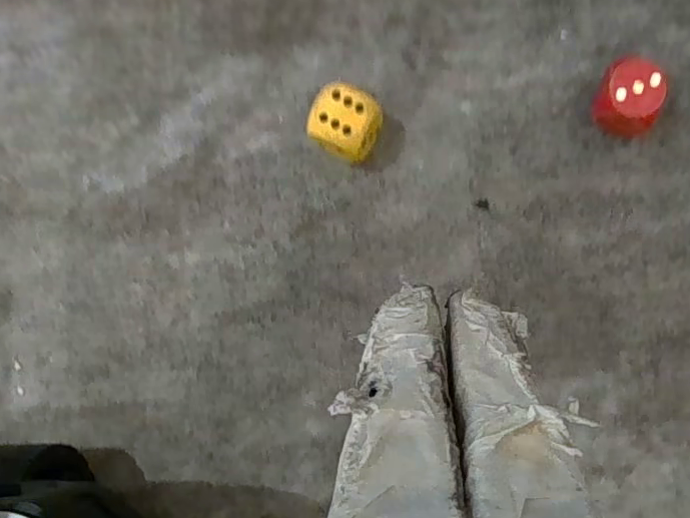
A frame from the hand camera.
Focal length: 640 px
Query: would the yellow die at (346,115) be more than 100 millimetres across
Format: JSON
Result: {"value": false}
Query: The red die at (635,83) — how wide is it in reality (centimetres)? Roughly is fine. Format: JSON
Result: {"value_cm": 5}
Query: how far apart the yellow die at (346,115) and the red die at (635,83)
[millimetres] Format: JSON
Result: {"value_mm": 235}
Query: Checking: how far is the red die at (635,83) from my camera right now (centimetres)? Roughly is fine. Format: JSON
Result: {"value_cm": 51}
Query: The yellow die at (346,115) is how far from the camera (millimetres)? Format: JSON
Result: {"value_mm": 528}
